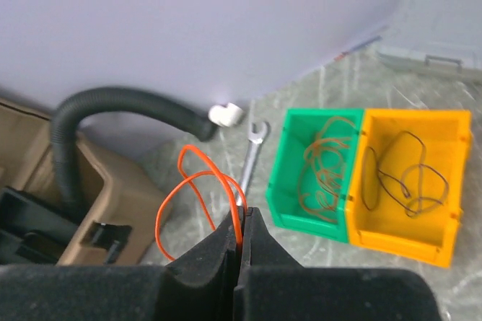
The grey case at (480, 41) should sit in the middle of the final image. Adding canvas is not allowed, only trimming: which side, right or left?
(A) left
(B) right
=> A
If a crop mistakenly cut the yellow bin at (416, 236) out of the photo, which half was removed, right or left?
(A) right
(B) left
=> A
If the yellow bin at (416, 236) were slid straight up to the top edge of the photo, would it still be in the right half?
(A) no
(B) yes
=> B
